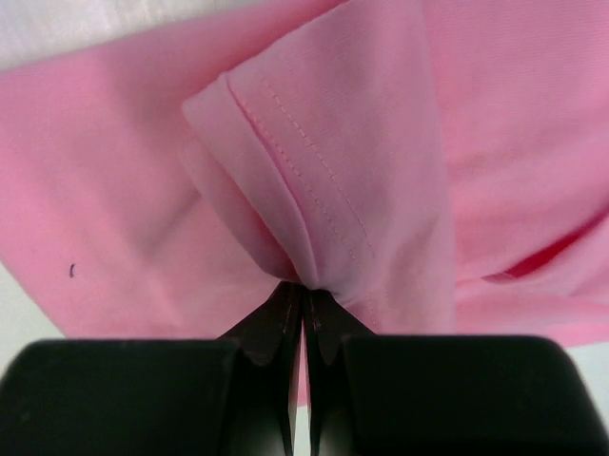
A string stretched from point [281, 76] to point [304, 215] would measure 1.7 inches.
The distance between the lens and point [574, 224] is 5.6 inches.
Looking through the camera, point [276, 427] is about 2.4 inches away.
